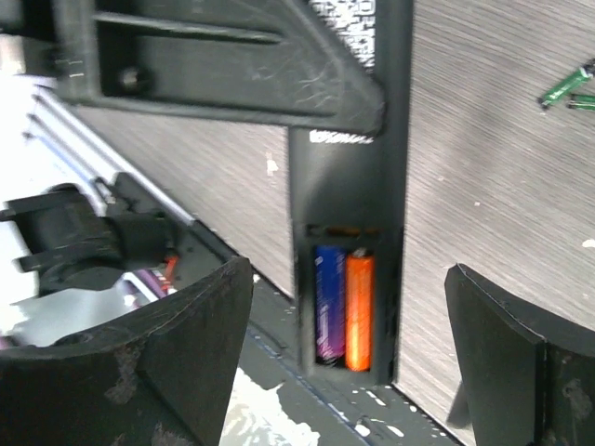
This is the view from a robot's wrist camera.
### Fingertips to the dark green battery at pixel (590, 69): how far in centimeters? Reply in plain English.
About 22.5 centimeters from the dark green battery at pixel (590, 69).

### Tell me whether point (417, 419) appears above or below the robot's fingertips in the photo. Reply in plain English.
In the photo, point (417, 419) is below the robot's fingertips.

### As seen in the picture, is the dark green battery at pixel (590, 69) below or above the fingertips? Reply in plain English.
In the picture, the dark green battery at pixel (590, 69) is above the fingertips.

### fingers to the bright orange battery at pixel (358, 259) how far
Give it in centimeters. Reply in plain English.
1.9 centimeters in a straight line.

